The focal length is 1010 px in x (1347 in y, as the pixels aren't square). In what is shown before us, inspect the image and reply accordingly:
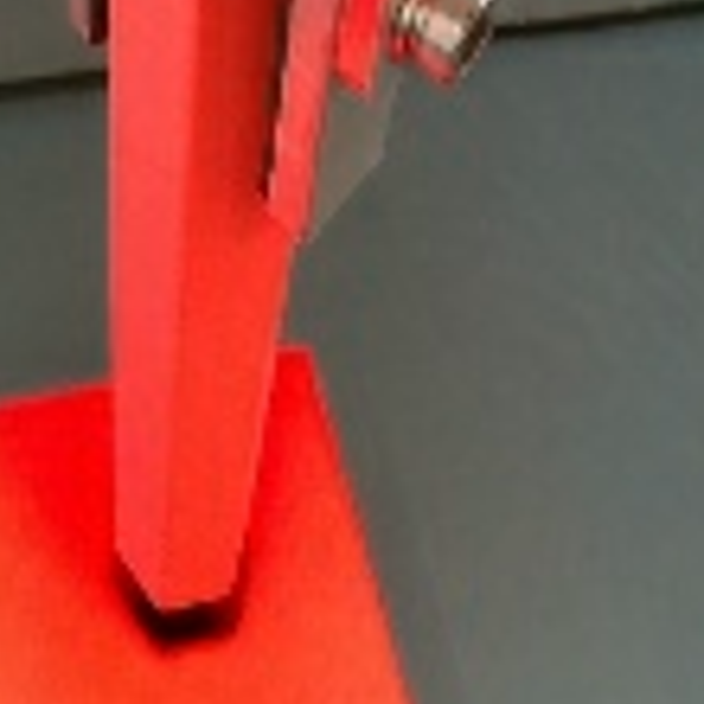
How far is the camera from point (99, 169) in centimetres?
34.9

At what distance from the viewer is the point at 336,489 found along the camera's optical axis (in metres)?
0.25

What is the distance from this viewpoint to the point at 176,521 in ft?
0.64

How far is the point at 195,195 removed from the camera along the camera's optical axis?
13.9 cm

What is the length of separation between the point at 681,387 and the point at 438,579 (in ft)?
0.34

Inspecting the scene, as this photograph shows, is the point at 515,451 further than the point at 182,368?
Yes

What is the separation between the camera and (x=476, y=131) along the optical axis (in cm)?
39.2

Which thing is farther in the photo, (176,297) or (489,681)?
(489,681)

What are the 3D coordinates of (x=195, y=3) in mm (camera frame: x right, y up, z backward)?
(-19, 32, -119)

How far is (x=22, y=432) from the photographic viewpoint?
0.24m

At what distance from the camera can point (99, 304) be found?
0.32 m

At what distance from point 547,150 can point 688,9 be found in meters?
0.10

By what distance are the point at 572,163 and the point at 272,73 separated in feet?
0.91

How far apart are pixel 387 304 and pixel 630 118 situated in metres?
0.13

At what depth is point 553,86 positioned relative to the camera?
410mm

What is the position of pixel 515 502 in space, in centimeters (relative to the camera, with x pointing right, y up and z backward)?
(4.8, -3.4, -32.1)

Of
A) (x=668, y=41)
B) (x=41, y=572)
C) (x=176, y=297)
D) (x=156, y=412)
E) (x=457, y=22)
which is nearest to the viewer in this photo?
(x=457, y=22)

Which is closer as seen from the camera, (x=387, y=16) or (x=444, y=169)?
(x=387, y=16)

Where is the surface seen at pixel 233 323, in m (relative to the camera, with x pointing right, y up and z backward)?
(-0.019, 0.004, -0.163)

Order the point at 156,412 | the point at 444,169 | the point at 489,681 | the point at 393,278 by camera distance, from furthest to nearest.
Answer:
1. the point at 444,169
2. the point at 393,278
3. the point at 489,681
4. the point at 156,412

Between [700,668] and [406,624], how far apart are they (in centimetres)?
8.3

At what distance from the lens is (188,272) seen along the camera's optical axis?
0.15m

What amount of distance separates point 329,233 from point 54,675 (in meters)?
0.17
